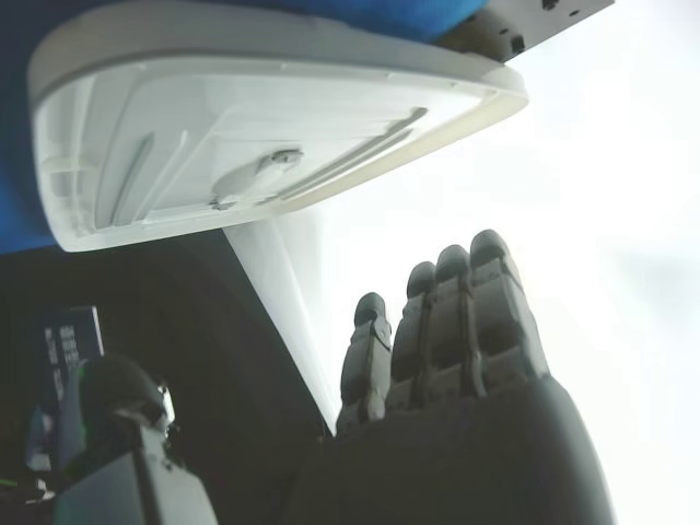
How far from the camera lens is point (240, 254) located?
1.602 ft

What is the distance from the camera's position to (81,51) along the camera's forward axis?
83 millimetres

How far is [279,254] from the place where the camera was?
485 millimetres

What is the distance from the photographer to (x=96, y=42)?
8.3 centimetres

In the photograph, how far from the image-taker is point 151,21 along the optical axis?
0.271 ft

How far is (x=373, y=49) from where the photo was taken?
0.110 m
